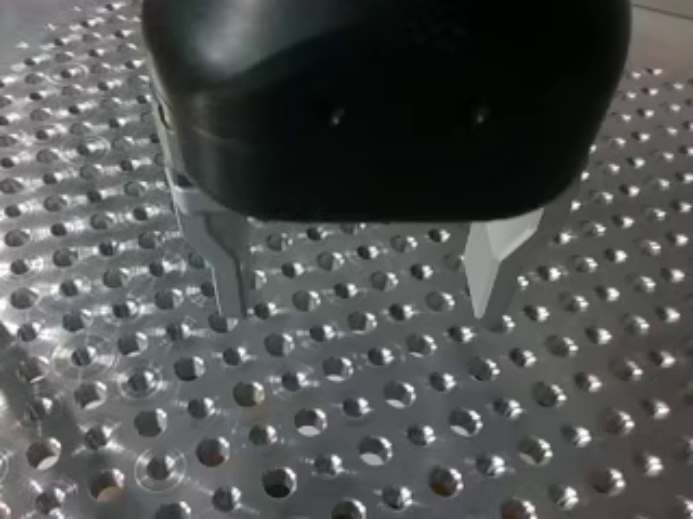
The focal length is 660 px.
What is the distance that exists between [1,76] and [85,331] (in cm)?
15.2

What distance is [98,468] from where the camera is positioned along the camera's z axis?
0.17 meters

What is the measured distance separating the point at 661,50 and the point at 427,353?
0.779ft

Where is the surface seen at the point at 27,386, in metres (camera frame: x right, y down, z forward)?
(-0.092, 0.036, 0.184)

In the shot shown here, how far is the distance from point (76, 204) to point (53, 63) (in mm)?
96

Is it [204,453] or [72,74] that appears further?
[72,74]

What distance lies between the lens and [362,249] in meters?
0.23

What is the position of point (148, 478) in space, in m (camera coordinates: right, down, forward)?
(-0.052, 0.058, 0.170)

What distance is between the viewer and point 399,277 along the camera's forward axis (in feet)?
0.74

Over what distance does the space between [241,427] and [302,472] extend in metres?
0.02

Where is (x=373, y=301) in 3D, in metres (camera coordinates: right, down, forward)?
(0.009, 0.014, 0.217)

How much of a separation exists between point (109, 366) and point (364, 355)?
7.7cm

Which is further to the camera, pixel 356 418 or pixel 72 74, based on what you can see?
pixel 72 74

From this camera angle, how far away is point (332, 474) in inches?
6.93

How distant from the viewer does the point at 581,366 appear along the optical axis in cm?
20.8

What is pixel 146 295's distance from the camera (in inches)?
8.29

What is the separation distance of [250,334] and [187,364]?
22 millimetres

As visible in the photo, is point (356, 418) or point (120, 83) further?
point (120, 83)

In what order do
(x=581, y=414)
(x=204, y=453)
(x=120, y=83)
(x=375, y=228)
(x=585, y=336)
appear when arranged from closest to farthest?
(x=204, y=453), (x=581, y=414), (x=585, y=336), (x=375, y=228), (x=120, y=83)

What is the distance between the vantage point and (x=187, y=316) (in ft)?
0.68

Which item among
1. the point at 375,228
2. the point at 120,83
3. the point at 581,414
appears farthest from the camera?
the point at 120,83

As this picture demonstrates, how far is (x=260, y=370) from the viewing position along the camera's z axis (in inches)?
7.70

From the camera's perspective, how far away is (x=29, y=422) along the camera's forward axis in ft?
0.58
